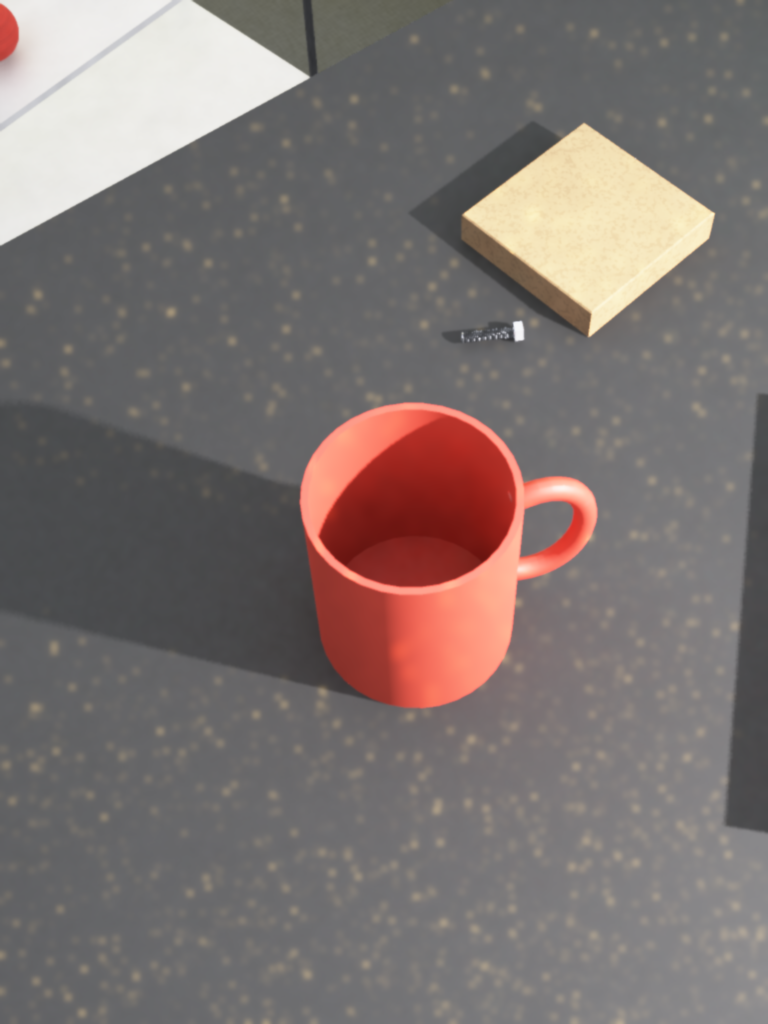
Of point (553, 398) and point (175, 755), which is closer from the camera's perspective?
point (175, 755)

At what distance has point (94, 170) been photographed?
173.2 cm

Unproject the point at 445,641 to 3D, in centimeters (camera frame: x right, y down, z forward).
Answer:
(2.5, 5.3, 61.2)

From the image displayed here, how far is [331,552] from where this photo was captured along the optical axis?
0.673 meters

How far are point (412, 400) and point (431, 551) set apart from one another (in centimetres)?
9.0

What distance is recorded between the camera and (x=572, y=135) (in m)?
0.813

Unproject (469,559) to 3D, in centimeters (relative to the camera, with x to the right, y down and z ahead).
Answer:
(4.0, 2.2, 69.9)

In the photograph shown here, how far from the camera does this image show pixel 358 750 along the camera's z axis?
0.657 meters

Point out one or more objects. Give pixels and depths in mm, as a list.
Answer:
- box (586, 228): 779 mm

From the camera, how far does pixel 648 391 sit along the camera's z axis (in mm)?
750

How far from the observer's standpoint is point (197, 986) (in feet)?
1.990

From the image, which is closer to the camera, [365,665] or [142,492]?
[365,665]

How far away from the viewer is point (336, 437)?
0.610 m

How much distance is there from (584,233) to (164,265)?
225 millimetres

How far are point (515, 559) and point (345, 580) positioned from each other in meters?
0.074

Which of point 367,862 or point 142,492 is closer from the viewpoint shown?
point 367,862

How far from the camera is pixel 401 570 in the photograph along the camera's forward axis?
2.288ft

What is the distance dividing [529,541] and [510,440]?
0.191ft
